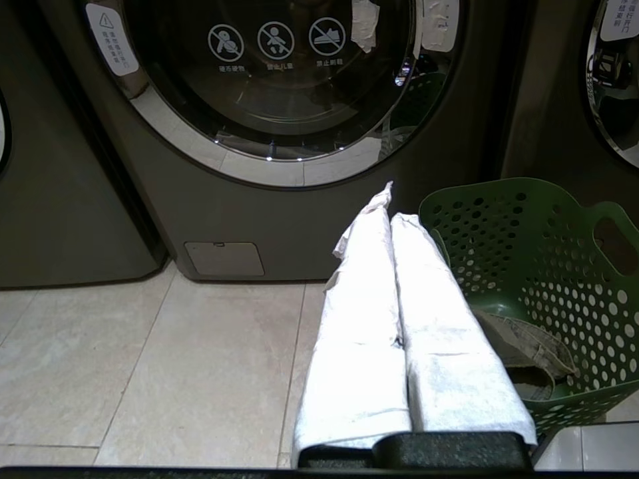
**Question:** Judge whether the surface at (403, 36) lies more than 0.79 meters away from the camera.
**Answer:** No.

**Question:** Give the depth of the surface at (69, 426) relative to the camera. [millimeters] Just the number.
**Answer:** 844

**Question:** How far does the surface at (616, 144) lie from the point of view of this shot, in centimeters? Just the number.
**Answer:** 68

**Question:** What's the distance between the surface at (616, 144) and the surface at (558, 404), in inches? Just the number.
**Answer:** 18

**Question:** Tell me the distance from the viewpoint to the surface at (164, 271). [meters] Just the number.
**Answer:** 1.10

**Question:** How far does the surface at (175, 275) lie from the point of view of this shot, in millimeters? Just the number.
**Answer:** 1086

